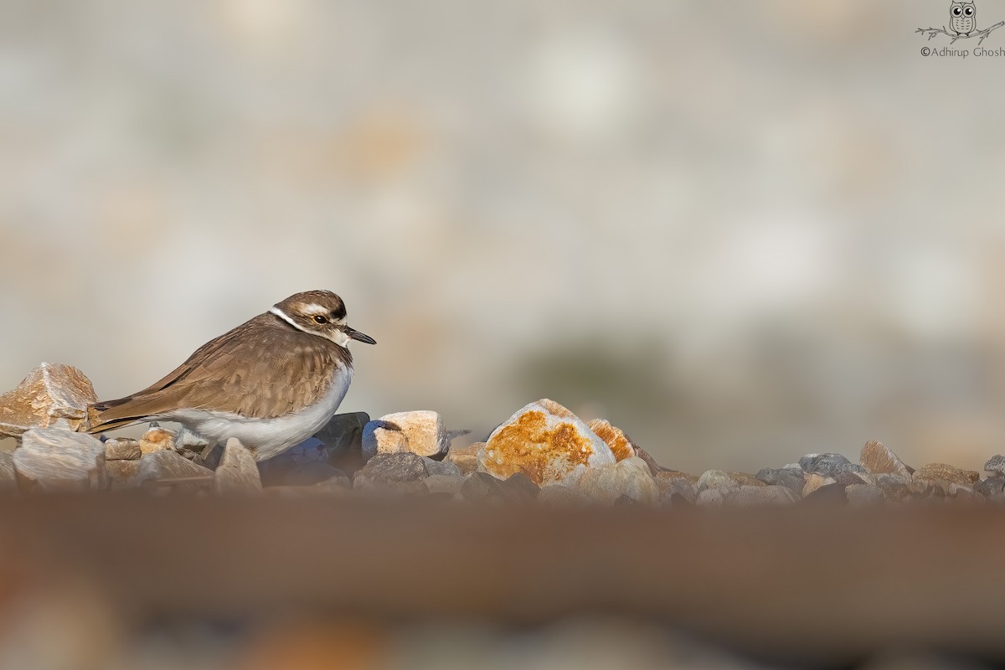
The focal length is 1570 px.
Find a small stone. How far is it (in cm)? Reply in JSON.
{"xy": [543, 445], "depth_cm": 96.3}
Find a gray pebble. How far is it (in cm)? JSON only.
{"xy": [828, 464], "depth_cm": 108.7}
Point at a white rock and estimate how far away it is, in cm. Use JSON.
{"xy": [620, 482], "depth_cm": 88.3}
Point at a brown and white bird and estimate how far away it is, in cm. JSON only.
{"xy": [255, 378], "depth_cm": 95.8}
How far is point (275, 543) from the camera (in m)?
0.456
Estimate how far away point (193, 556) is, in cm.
45.9
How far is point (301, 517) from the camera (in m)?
0.459
